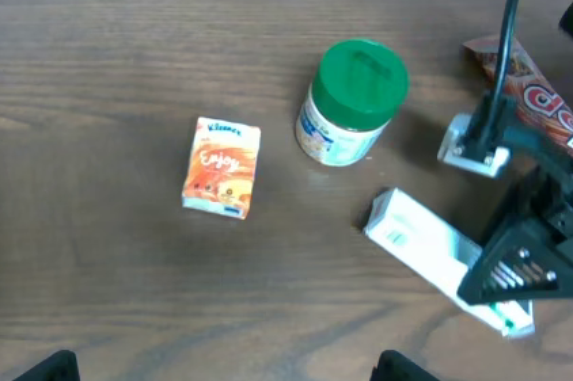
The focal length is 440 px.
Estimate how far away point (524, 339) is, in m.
0.33
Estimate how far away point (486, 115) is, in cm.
27.5
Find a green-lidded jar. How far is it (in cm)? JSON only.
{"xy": [360, 84], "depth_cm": 31.2}
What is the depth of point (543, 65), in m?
0.44
